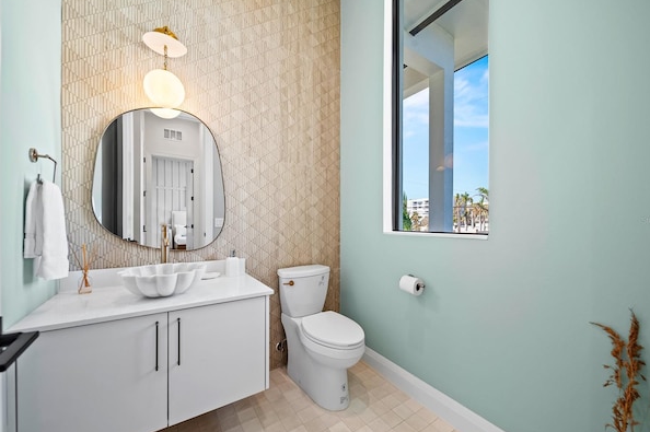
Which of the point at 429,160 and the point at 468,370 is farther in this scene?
the point at 429,160

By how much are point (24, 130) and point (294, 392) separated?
186cm

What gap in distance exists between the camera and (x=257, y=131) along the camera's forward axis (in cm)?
201

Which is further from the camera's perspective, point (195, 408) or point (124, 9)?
point (124, 9)

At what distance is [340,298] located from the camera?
2.40 metres

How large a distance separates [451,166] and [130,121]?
1.90 metres

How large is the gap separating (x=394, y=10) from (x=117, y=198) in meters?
2.19

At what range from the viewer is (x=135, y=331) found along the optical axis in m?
1.18

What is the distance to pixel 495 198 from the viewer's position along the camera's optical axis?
1.34m

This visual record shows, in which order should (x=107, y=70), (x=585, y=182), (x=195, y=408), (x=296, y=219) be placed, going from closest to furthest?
(x=585, y=182), (x=195, y=408), (x=107, y=70), (x=296, y=219)

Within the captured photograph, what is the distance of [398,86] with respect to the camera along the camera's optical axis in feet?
6.81

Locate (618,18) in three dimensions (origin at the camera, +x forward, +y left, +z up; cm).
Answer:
(99, -103, 69)

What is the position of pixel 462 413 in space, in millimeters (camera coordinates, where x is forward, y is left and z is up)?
(1450, -715, -1030)

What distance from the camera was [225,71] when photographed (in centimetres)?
190

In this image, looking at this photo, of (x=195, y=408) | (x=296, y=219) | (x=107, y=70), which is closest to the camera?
(x=195, y=408)

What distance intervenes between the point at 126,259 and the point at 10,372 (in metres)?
0.70

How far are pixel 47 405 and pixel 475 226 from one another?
202cm

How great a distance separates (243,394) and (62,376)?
728 millimetres

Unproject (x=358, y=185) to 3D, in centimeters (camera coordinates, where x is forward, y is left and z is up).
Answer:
(223, -26, 24)

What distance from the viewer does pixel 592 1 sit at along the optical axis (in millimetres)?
1048

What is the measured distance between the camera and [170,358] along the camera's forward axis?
125 centimetres

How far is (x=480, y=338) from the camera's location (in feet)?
4.55

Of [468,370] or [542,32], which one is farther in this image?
[468,370]
